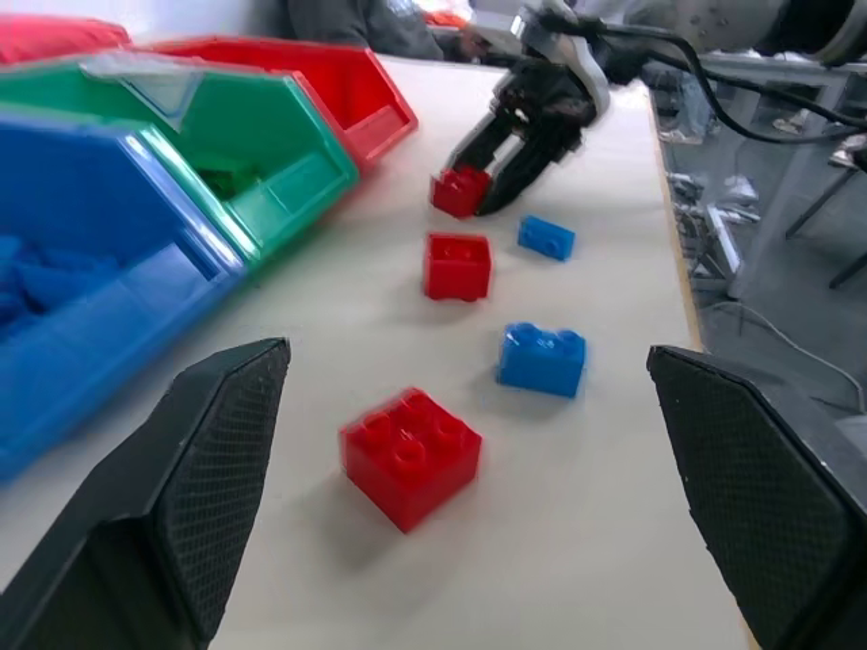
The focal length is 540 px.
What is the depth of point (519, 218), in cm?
33.5
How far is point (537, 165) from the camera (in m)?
0.333
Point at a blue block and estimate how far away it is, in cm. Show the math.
Position in the image: (539, 359)
Edge pixels: (502, 350), (583, 367)
Apparent size = √((583 - 502)² + (367 - 350)²) = 83 px
Real size ≈ 3.1 cm
Distance from the camera = focal length × real size / apparent size = 540 × 3.1 / 83 = 20.2 cm
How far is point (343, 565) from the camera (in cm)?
14.9
